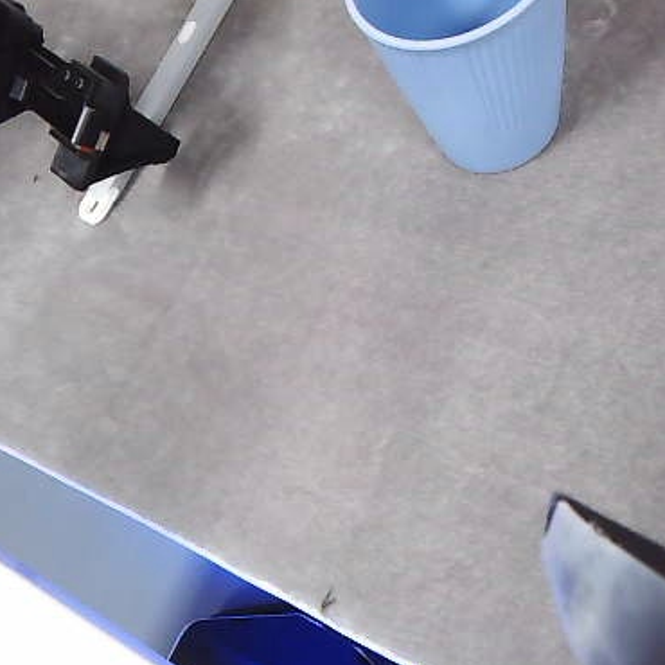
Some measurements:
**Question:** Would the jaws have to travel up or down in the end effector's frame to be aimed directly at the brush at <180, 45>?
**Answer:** up

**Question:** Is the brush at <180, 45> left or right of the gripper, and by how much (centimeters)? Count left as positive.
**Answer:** +5.0

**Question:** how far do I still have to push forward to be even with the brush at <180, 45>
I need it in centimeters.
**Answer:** 39.5

